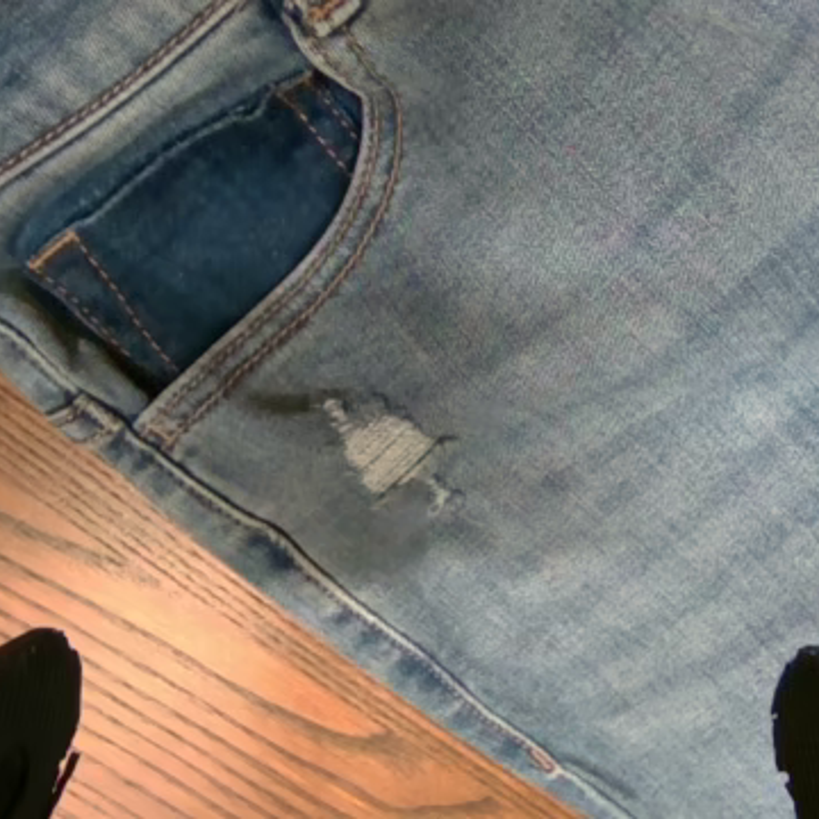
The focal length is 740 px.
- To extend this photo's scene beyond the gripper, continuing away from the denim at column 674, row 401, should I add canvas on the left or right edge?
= left
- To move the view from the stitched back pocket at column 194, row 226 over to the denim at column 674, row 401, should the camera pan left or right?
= right
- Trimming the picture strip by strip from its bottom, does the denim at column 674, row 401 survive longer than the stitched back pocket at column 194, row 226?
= no
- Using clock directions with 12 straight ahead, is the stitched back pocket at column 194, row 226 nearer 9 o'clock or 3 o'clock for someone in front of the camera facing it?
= 3 o'clock
